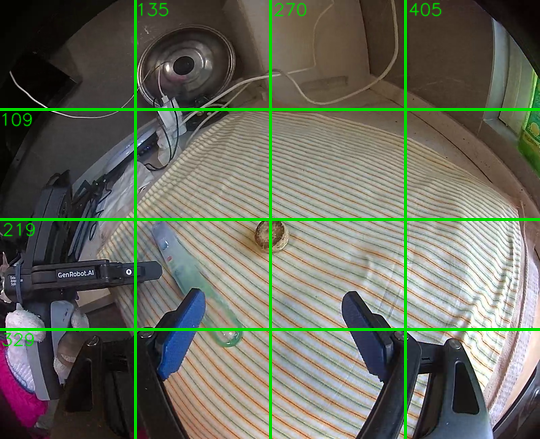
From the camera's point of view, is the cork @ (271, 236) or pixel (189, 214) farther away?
Pixel (189, 214)
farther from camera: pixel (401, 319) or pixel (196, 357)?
Pixel (196, 357)
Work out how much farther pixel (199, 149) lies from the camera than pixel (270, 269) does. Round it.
16 cm
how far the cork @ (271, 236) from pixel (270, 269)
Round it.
3 cm
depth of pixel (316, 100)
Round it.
41 cm
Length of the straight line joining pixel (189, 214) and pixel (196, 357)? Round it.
18 cm
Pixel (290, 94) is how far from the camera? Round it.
39 cm
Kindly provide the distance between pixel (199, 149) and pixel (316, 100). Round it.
29 cm
